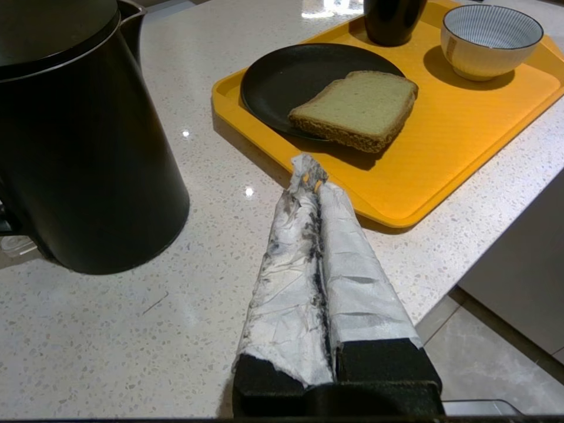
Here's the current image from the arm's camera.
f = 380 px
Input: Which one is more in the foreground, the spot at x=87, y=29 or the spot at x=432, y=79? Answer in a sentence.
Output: The spot at x=87, y=29 and the spot at x=432, y=79 differ in depth, and the closer of them is the spot at x=87, y=29.
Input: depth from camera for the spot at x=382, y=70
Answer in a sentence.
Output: The camera's distance to the spot at x=382, y=70 comes out to 48.7 centimeters.
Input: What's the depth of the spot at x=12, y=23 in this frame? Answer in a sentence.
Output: The distance from the camera to the spot at x=12, y=23 is 21.3 centimeters.
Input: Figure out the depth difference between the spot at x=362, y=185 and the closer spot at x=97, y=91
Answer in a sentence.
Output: Behind the spot at x=97, y=91, at a greater camera distance, sits the spot at x=362, y=185, by 15.8 centimeters.
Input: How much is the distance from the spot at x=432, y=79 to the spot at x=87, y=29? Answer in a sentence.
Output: Between the spot at x=432, y=79 and the spot at x=87, y=29, the distance is 42.8 centimeters.
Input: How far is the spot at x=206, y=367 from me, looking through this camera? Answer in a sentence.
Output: Seen from the camera, the spot at x=206, y=367 lies at a depth of 27.1 centimeters.
